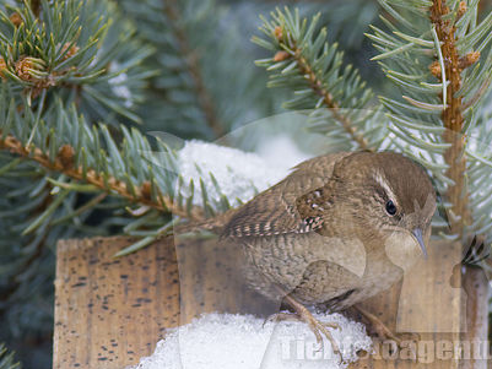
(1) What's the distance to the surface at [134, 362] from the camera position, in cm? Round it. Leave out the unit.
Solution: 41
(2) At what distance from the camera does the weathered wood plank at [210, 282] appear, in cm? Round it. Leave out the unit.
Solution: 43
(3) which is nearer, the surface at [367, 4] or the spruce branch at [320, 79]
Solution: spruce branch at [320, 79]
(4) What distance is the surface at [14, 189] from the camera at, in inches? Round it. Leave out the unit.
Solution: 18
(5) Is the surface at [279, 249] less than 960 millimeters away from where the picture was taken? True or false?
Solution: True.
